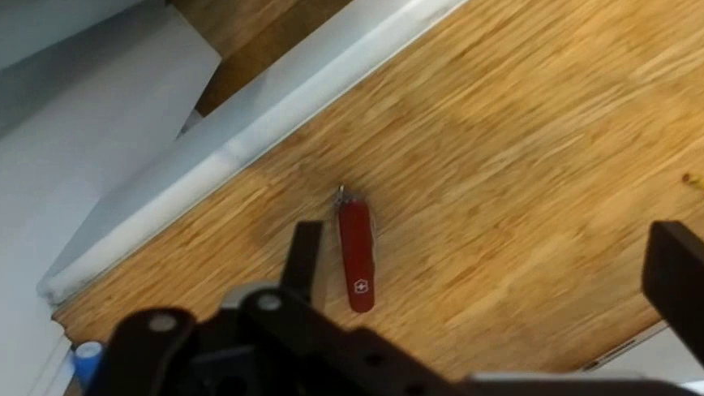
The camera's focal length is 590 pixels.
pixel column 633, row 69 camera range (inches) = 14.2
lens-to-pixel column 418, row 110 distance (inches) = 14.5
farther-by pixel column 62, row 222 vs pixel column 394, row 10 (inches) = 6.1
